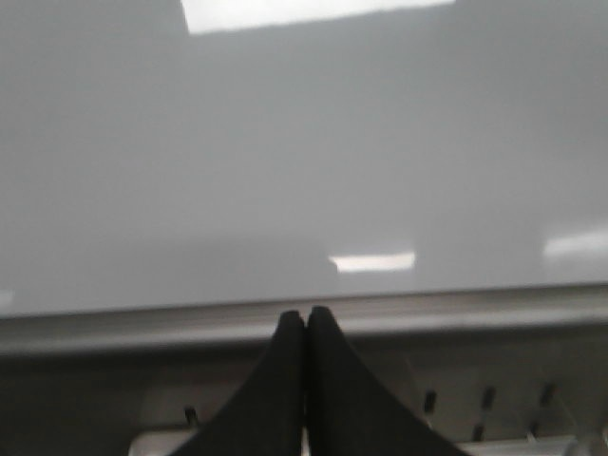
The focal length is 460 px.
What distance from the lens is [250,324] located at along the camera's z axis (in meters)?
0.212

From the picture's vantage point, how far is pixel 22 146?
0.223 metres

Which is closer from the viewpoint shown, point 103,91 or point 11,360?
point 11,360

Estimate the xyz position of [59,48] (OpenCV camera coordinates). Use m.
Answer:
(-0.121, -0.082, 0.229)

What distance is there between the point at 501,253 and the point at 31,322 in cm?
22.1

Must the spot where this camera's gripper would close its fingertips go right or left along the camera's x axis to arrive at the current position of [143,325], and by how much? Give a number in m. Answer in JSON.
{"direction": "left", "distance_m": 0.075}

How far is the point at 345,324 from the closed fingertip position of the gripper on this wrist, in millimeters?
100

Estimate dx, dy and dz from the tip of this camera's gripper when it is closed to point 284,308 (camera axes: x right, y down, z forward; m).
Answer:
(-0.012, 0.010, 0.099)

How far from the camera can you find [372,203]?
0.750 ft

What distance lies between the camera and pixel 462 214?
8.97 inches

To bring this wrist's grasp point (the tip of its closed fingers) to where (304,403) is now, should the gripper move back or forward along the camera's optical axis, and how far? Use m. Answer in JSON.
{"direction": "back", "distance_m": 0.030}

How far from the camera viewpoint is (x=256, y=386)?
80mm

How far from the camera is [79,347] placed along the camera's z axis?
0.685ft

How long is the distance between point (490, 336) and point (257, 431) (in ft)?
0.591

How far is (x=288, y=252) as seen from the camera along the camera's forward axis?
224mm

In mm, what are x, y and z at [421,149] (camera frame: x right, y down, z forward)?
(57, -34, 232)

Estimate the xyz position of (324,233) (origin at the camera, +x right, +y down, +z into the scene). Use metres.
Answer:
(0.008, 0.007, 0.227)

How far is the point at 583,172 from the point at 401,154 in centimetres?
8.9

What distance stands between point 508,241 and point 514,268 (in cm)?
1.3

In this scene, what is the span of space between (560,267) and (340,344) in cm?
17.4

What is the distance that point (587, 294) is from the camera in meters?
0.221

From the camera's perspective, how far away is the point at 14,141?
224 mm

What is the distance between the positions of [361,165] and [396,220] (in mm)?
32
